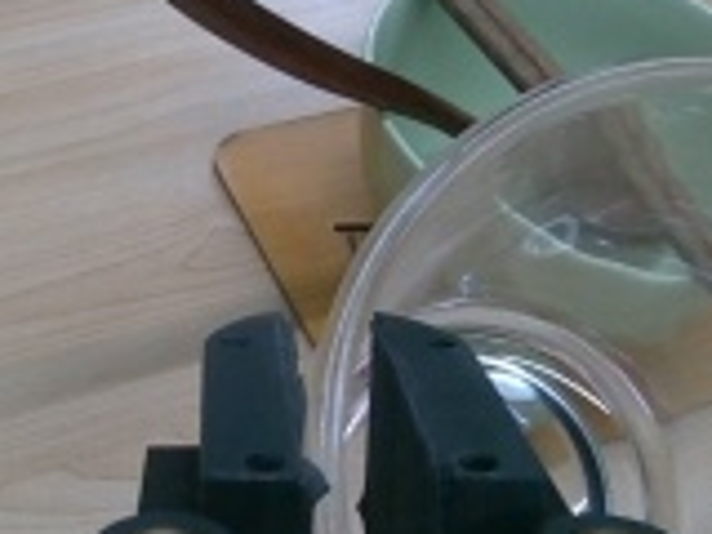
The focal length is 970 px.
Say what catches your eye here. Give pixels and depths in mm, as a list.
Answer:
- green bowl [620,28]: 307 mm
- brown spoon [287,28]: 214 mm

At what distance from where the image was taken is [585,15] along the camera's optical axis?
0.307m

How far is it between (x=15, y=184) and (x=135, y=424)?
9.2 cm

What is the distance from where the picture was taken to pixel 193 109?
0.327 meters

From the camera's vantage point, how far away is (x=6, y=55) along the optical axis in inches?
12.79

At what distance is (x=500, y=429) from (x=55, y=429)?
0.183 meters

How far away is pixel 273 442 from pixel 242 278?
0.674 feet

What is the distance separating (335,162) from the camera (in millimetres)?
321

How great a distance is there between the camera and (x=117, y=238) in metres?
0.286

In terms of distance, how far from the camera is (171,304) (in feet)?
0.900

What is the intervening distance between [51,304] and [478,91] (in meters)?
0.147

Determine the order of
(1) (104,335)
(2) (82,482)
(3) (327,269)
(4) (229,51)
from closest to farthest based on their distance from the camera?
(2) (82,482) < (1) (104,335) < (3) (327,269) < (4) (229,51)

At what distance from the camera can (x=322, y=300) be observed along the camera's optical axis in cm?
28.4

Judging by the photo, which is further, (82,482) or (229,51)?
(229,51)

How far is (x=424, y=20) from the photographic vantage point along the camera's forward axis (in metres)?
0.286

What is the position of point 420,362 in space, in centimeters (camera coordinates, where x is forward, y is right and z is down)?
(9.8, 0.6, 1.0)

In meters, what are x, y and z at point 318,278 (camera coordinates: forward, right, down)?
(0.288, -0.012, 0.004)

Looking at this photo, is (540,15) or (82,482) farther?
(540,15)
